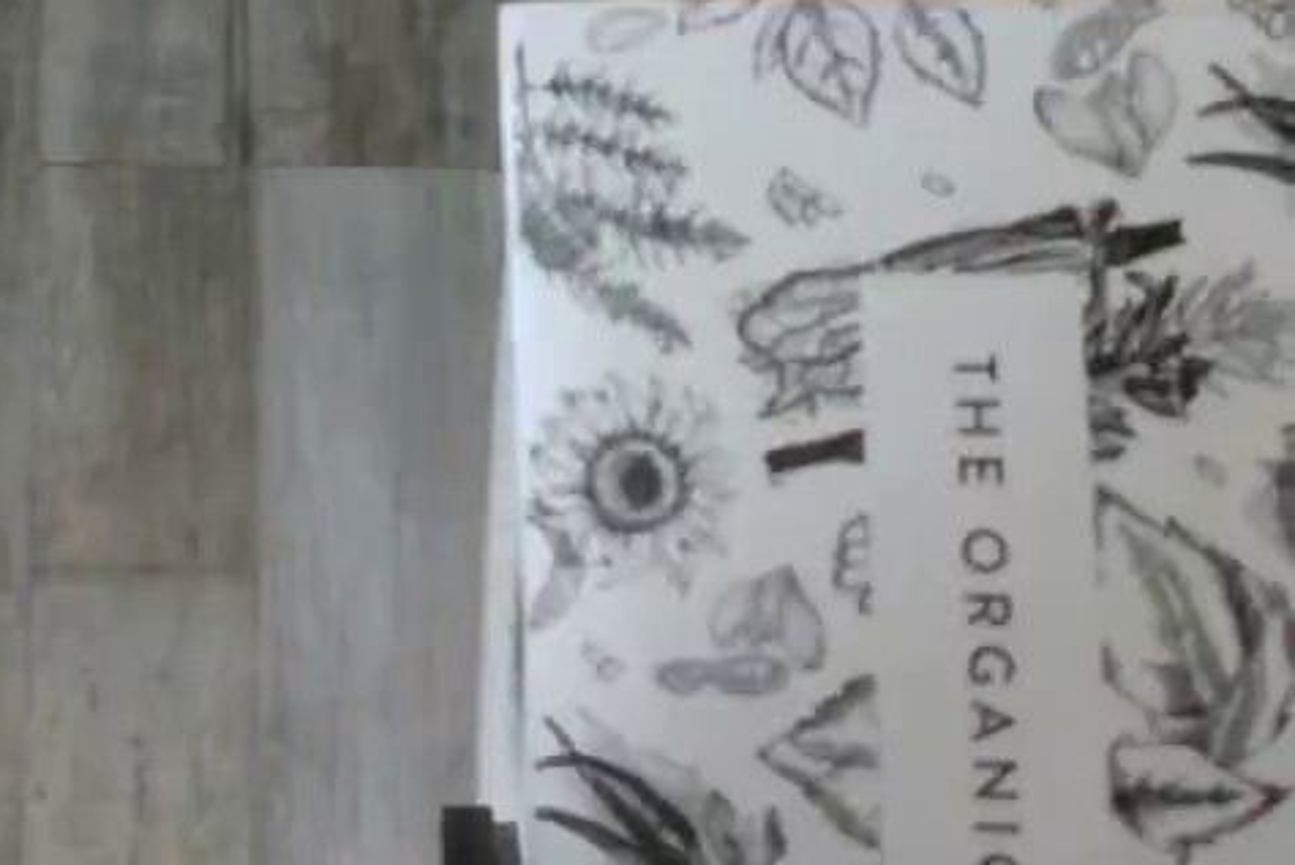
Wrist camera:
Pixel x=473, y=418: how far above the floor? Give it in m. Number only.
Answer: 0.000
